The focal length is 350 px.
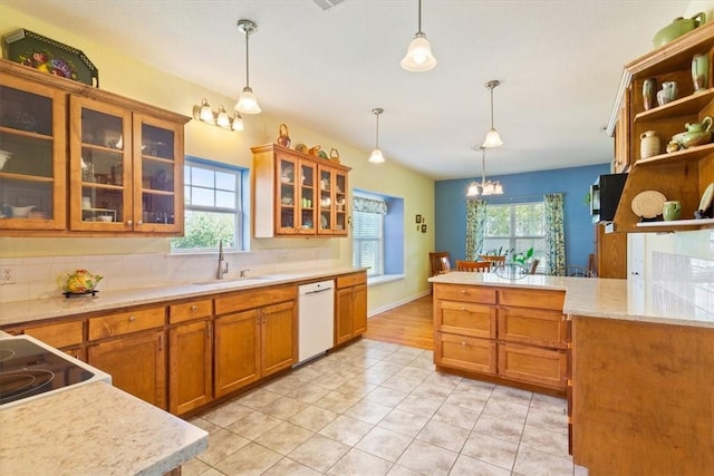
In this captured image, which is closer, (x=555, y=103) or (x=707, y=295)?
(x=707, y=295)

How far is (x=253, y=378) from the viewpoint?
283cm

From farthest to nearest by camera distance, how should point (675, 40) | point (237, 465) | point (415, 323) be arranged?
point (415, 323)
point (237, 465)
point (675, 40)

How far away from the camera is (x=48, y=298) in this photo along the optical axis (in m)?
2.14

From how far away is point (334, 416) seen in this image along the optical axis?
246cm

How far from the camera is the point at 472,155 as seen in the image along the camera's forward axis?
18.1ft

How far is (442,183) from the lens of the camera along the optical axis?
25.4 ft

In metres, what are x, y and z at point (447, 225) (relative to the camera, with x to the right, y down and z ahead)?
(2.03, -0.27, 7.70)

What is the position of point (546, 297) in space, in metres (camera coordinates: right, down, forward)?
(1.51, 0.47, 2.76)

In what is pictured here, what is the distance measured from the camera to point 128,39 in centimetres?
231

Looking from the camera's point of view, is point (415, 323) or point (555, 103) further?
point (415, 323)

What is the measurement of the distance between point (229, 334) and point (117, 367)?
755mm

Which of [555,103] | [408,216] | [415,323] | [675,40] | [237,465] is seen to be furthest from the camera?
[408,216]

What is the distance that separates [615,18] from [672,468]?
97.2 inches

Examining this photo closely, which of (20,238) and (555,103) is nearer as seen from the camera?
(20,238)

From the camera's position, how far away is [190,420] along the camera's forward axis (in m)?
2.43

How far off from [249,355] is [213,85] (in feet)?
7.61

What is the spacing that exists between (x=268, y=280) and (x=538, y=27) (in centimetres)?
273

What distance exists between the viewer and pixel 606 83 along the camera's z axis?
2975 millimetres

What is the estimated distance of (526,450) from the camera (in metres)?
2.06

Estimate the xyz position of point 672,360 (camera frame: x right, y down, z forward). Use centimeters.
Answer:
(148, 58, 162)

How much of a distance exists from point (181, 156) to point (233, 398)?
192 cm

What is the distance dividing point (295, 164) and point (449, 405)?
8.73 ft
